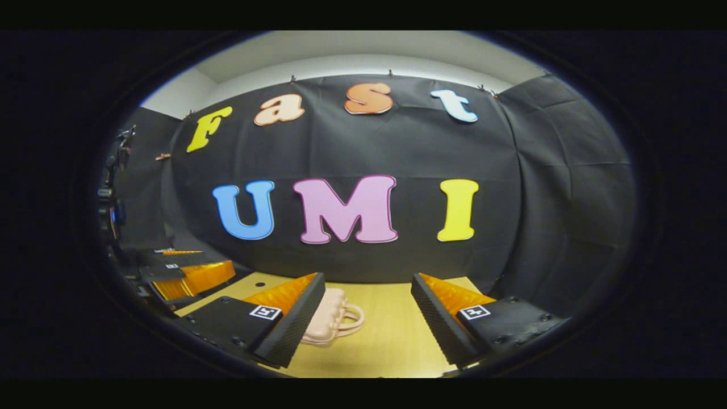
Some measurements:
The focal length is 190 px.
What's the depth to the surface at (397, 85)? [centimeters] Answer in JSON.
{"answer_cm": 60.1}

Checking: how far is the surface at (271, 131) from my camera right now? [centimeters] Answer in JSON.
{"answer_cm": 63.6}

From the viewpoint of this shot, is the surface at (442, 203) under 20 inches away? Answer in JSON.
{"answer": false}

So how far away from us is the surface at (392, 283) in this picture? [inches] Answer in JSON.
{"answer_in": 27.8}

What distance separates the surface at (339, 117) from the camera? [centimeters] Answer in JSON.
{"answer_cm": 62.6}

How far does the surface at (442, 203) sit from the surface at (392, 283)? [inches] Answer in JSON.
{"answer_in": 16.8}

